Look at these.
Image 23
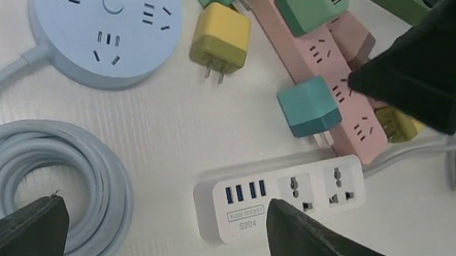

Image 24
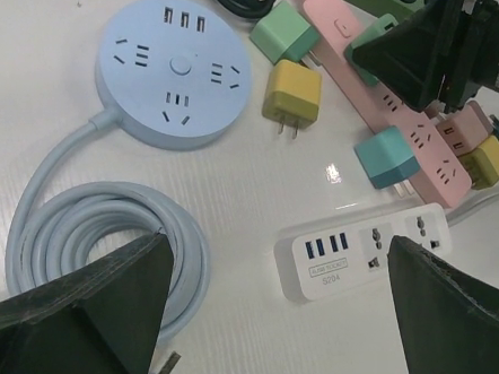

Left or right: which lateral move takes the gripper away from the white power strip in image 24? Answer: left
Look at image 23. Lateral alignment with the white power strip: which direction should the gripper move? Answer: right
